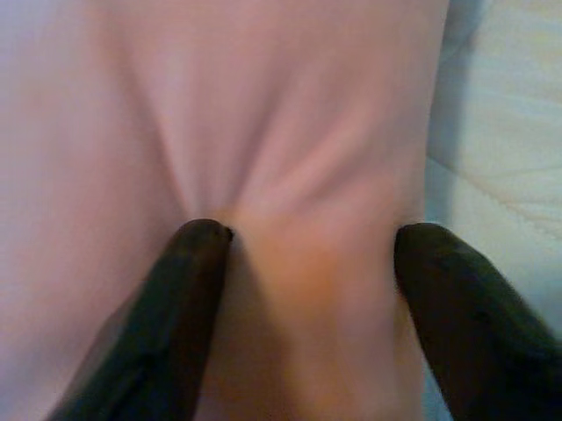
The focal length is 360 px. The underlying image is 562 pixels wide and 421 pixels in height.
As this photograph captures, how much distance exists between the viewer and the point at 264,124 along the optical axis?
0.094m

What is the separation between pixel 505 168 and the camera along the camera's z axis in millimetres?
134

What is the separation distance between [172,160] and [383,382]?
0.079 metres

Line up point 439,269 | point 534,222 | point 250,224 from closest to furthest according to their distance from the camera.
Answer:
point 439,269 < point 250,224 < point 534,222

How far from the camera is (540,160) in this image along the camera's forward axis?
0.425 ft

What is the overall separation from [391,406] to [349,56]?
89 mm

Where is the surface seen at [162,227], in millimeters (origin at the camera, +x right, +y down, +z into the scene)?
(-32, 5, 94)

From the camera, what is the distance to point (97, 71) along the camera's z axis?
0.291ft

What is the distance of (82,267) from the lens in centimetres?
8.3

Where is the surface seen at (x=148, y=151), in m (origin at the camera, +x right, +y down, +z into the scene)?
(-0.035, -0.015, 0.092)

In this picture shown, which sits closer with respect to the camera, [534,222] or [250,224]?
[250,224]

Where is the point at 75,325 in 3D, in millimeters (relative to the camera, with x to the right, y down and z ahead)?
(-46, 26, 79)

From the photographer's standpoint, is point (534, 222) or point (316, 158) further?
point (534, 222)

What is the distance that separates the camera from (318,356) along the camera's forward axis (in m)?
0.091

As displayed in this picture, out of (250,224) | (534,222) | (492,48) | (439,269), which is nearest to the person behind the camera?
(439,269)

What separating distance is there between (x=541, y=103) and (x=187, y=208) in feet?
0.445

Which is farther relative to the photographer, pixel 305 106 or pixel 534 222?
pixel 534 222

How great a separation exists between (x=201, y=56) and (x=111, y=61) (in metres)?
0.022

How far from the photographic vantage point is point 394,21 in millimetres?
97

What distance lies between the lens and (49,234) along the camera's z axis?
8.4 centimetres

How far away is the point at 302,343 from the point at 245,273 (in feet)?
0.076

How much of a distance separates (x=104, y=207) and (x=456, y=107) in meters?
0.142

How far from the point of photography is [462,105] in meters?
0.152
